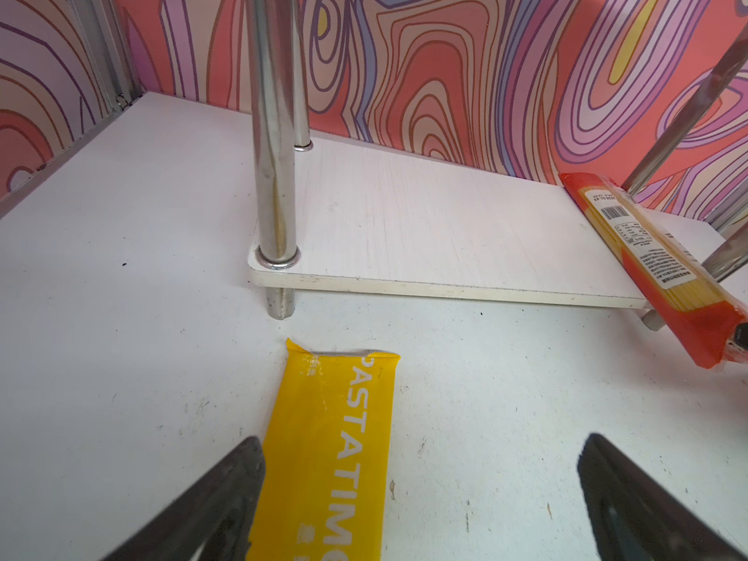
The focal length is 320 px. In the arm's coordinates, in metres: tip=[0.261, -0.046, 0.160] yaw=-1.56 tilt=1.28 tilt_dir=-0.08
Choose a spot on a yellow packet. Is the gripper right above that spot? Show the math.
Yellow packet: at (319, 514)
Spot straight below the gripper: (350, 541)
Offset right in the picture ~ -0.020 m
Offset up in the picture ~ 0.011 m
Picture right, in the arm's axes = (cos(yaw), sin(yaw)) = (cos(-1.56), sin(-1.56)) = (0.011, -1.000)
Picture up, in the arm's axes = (-sin(yaw), cos(yaw)) = (1.000, 0.011)
Move = offset right * picture right + offset up * picture up = -0.020 * (0.011, -1.000) + 0.011 * (1.000, 0.011) = (0.011, 0.020) m
Goal = tip + move = (0.261, -0.046) + (0.011, 0.020) = (0.272, -0.026) m
Distance to move = sqrt(0.011**2 + 0.020**2) = 0.023 m
Lined up (within 0.02 m)? 0.023 >= 0.02, so no
